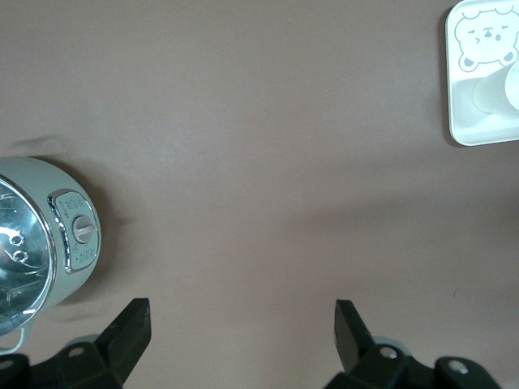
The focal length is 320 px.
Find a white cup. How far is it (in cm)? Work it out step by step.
Pixel: (496, 92)
Endpoints: (495, 71), (495, 113)
Size in pixels = 113 − 71 = 42 px
Real size ≈ 6.1 cm
Distance from the camera = focal length × real size / size in pixels = 320 × 6.1 / 42 = 46.5 cm
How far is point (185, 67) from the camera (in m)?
0.50
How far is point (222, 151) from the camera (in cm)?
52.0
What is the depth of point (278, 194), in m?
0.53
